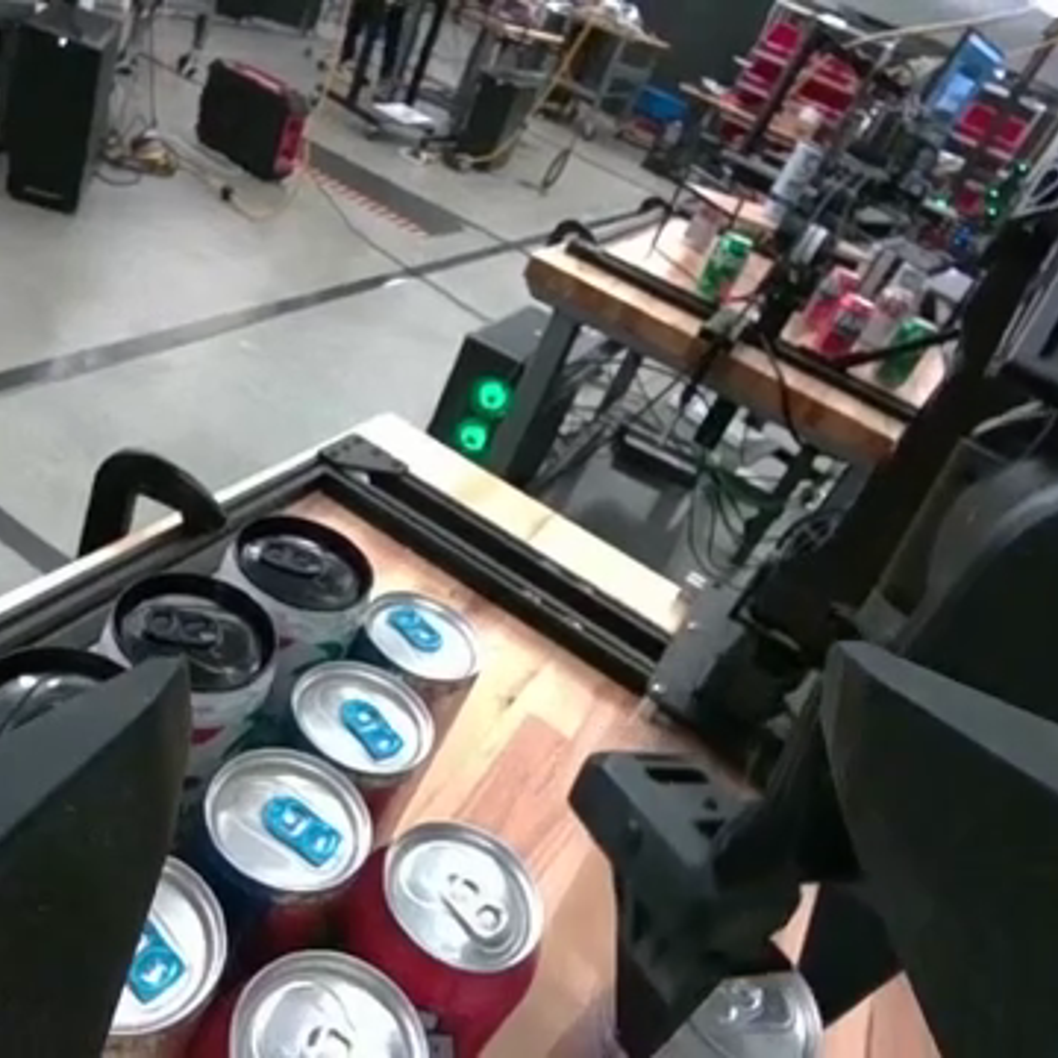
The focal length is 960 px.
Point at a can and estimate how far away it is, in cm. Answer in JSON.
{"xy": [439, 915], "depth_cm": 29.4}
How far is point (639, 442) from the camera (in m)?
2.916
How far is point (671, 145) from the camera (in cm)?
531.9
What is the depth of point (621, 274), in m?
1.792
